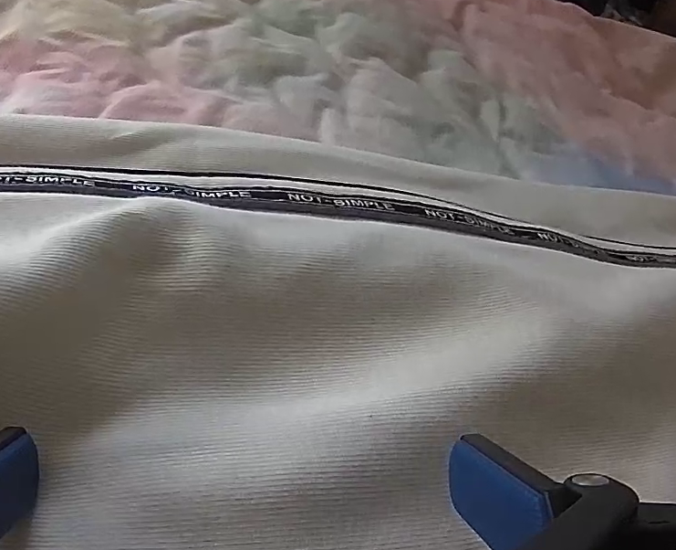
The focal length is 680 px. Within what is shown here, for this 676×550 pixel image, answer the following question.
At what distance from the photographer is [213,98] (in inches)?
13.90

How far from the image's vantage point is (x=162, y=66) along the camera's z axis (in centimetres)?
37.0

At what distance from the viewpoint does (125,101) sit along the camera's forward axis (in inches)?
12.59

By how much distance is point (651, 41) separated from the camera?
62.6cm

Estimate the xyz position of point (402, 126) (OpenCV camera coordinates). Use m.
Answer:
(0.040, -0.088, 0.400)

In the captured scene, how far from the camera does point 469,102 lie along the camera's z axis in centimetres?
45.1

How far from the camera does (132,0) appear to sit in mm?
417

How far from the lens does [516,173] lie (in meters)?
0.403

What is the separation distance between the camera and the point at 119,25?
15.31 inches

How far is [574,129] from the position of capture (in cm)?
47.0
